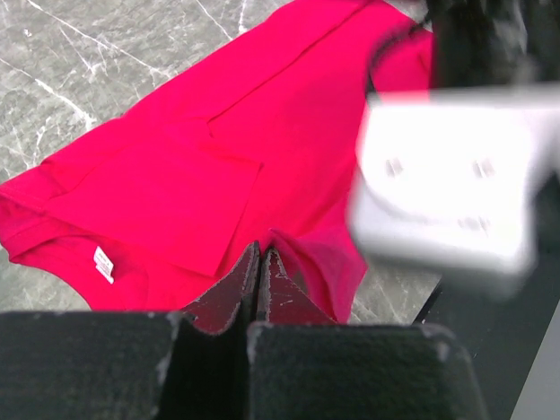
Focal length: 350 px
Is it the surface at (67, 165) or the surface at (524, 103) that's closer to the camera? the surface at (524, 103)
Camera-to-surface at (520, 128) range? 8.0 cm
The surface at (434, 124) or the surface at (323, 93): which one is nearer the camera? the surface at (434, 124)
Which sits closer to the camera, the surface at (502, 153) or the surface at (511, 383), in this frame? the surface at (502, 153)
